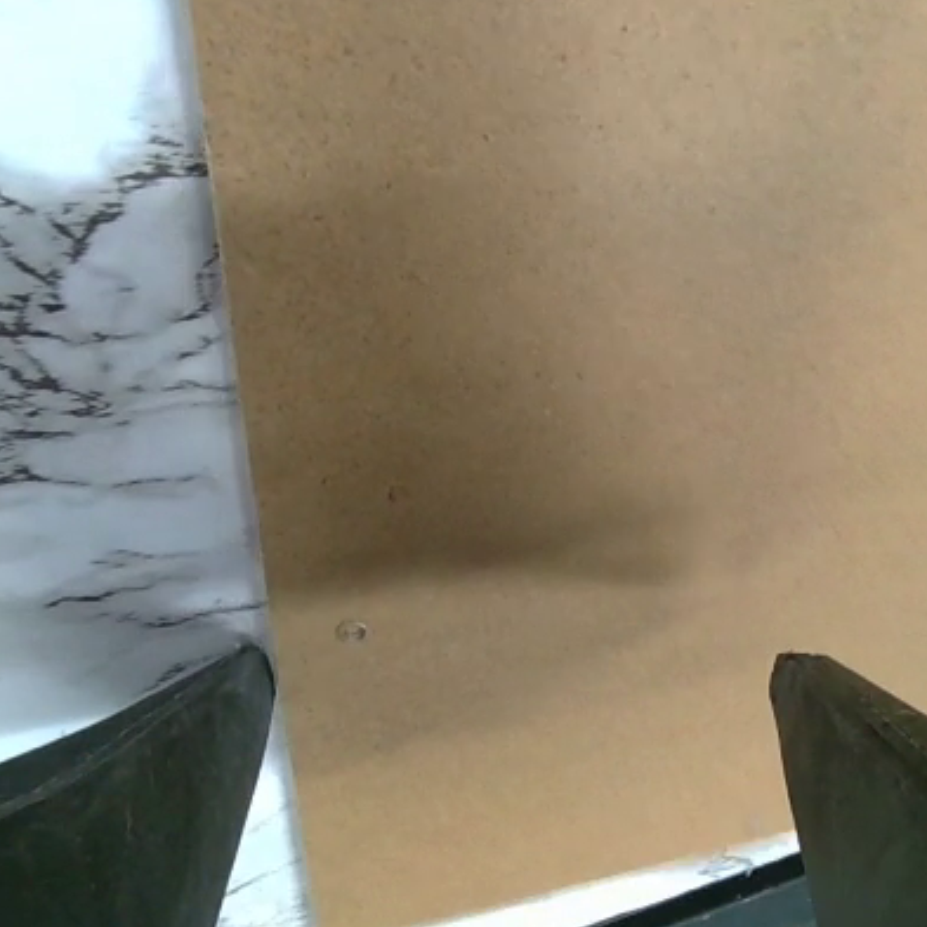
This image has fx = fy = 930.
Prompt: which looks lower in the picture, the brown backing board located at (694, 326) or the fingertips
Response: the fingertips

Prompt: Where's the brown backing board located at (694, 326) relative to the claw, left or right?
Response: right

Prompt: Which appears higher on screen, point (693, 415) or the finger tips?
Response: point (693, 415)

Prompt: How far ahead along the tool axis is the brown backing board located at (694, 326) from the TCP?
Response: 3.1 centimeters

